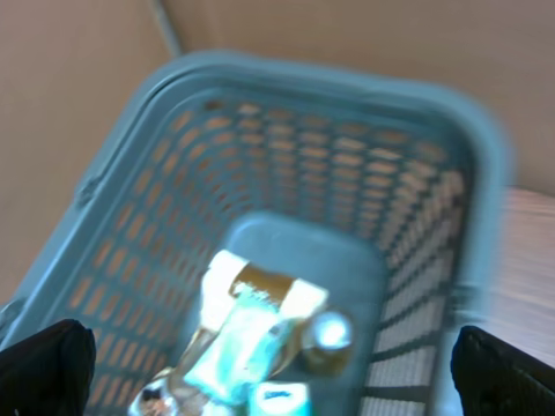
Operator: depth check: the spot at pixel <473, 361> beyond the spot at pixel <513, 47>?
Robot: no
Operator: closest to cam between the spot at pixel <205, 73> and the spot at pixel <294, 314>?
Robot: The spot at pixel <205, 73> sits closer.
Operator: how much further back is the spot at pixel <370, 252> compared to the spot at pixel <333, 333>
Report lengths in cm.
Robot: Approximately 19.5 centimetres.
